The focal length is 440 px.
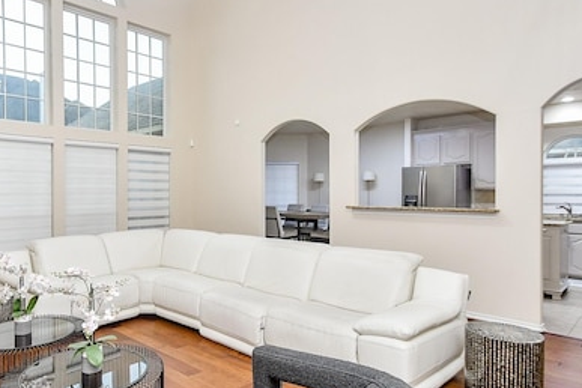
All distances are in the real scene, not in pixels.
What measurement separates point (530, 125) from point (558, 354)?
1943mm

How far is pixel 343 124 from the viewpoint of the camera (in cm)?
546

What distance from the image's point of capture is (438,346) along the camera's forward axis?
2.95 metres

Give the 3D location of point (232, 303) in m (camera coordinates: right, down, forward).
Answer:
(-0.49, 0.88, 3.55)

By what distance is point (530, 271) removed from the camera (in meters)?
4.39

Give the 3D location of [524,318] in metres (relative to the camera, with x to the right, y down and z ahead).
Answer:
(2.09, 1.14, 4.44)

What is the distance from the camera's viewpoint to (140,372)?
216 centimetres

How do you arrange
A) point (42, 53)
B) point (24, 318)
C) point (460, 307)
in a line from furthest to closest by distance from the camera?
point (42, 53) → point (460, 307) → point (24, 318)

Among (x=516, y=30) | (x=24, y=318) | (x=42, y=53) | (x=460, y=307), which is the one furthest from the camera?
(x=42, y=53)

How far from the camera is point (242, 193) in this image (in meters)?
6.52

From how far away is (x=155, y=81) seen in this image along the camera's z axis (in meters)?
6.83

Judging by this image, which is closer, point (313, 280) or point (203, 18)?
point (313, 280)

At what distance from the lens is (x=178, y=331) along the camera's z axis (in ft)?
13.2

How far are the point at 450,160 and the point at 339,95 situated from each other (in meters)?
3.21

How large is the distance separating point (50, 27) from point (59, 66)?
1.68 ft

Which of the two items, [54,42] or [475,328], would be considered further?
[54,42]

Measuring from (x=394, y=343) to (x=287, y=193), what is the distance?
7815 millimetres

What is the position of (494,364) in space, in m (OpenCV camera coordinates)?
(1.14, 0.98, 2.76)

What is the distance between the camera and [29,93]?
5199mm

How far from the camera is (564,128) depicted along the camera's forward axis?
740cm

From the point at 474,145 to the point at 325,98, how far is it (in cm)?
326

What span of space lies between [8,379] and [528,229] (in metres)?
4.28

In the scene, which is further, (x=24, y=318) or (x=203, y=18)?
(x=203, y=18)
